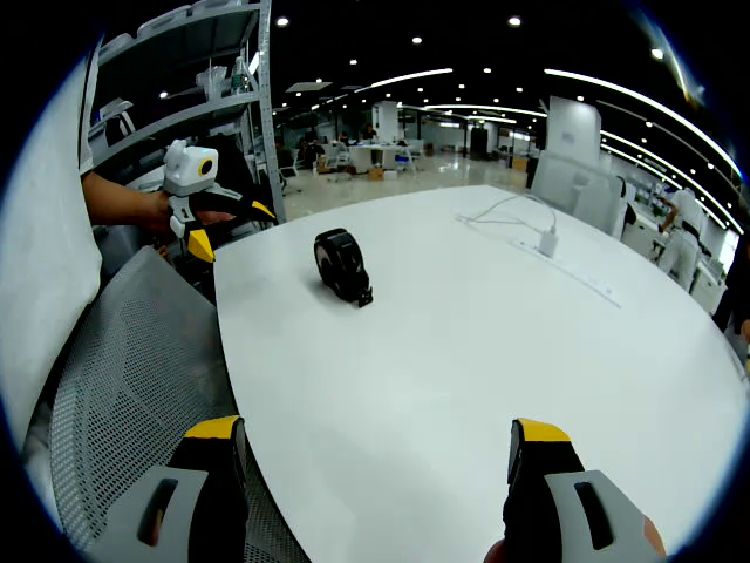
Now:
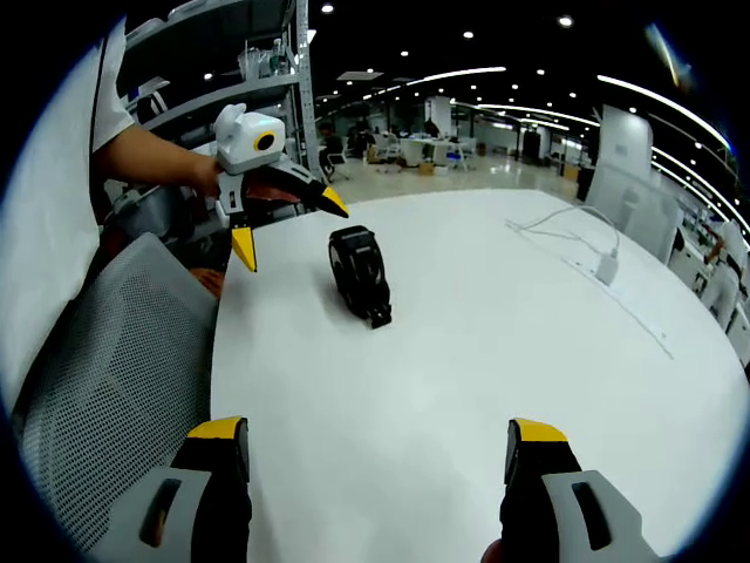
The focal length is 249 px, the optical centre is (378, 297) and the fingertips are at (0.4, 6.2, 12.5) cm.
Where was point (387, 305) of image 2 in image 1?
[368, 288]
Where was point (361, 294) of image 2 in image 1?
[347, 281]
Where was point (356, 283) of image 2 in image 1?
[343, 272]
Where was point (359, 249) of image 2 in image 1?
[343, 245]
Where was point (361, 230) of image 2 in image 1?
[342, 231]
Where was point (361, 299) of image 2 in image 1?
[347, 286]
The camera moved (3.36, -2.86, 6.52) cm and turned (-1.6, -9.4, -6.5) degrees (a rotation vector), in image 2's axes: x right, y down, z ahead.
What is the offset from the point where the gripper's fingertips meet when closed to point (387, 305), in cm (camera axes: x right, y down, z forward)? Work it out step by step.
In image 1: (368, 288)
Lens distortion: small
With the camera's turn undone = (368, 288) rotated by (1.6, 9.4, 6.5) degrees = (410, 282)
Shift in x = 410 - 387 = 23 px
Pixels from centre = 410 - 378 = 32 px
Depth = (focal length × move right - pixels from centre × move ahead) / shift = (249 × 3.36 - 32 × 6.52) / 23 = (836.64 - 208.64) / 23 = 628 / 23 = 27.3 cm
Right of the camera = (x - centre x) × depth / focal length = (387 - 378) × 27.3 / 249 = 1.0 cm
Down from the camera = (y - centre y) × depth / focal length = (305 - 297) × 27.3 / 249 = 0.9 cm
Offset = (right, down, depth) - fingertips = (1.0, 0.9, 27.3) - (0.4, 6.2, 12.5) = (0.6, -5.3, 14.8) cm
Between the fingers? no
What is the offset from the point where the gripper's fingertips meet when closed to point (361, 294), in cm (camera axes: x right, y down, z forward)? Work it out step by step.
In image 1: (347, 281)
Lens distortion: small
With the camera's turn undone = (347, 281) rotated by (1.6, 9.4, 6.5) degrees = (390, 273)
Shift in x = 390 - 361 = 29 px
Pixels from centre = 390 - 378 = 12 px
Depth = (focal length × move right - pixels from centre × move ahead) / shift = (249 × 3.36 - 12 × 6.52) / 29 = (836.64 - 78.24) / 29 = 758.4 / 29 = 26.2 cm
Right of the camera = (x - centre x) × depth / focal length = (361 - 378) × 26.2 / 249 = -1.8 cm
Down from the camera = (y - centre y) × depth / focal length = (294 - 297) × 26.2 / 249 = -0.3 cm
Offset = (right, down, depth) - fingertips = (-1.8, -0.3, 26.2) - (0.4, 6.2, 12.5) = (-2.2, -6.5, 13.7) cm
Between the fingers? no
